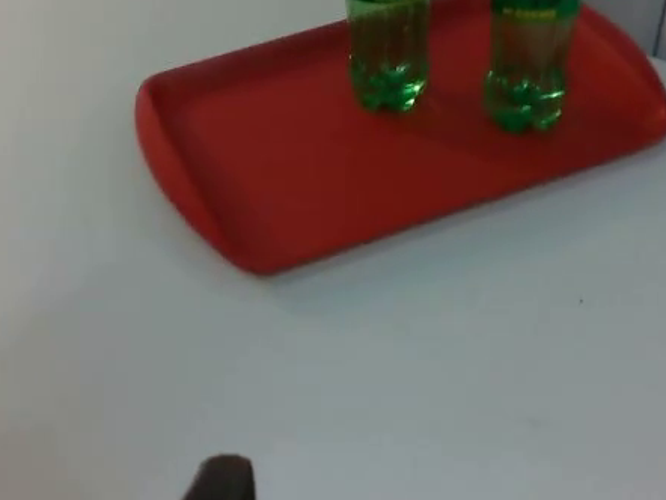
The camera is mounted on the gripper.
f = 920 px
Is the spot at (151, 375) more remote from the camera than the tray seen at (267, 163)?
no
